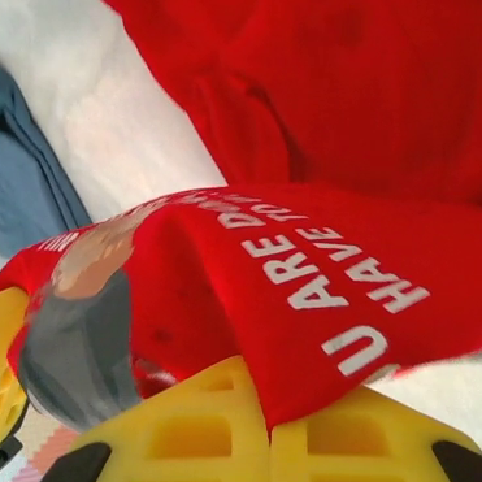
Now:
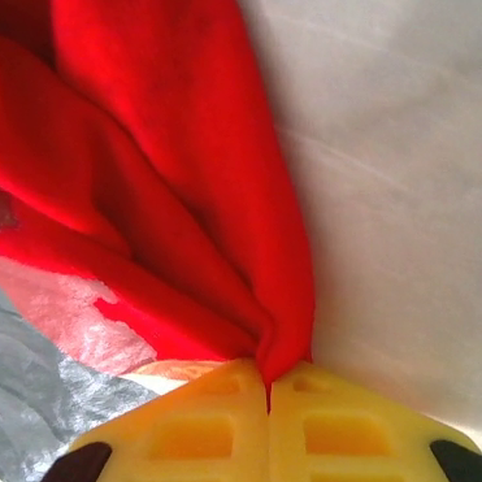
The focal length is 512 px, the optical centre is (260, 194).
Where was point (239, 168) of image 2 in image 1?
out of view
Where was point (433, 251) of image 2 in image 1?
out of view
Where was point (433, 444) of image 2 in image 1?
on the gripper
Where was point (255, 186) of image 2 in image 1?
out of view
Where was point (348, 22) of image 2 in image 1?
out of view
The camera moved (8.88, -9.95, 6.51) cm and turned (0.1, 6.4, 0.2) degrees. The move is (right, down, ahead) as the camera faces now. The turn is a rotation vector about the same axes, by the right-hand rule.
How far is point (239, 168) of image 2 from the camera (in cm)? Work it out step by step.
Match in image 1: out of view, so can't triangulate
Depth ≈ 6.4 cm
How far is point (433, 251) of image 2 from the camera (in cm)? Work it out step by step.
Match in image 1: out of view, so can't triangulate
Depth ≈ 6.2 cm
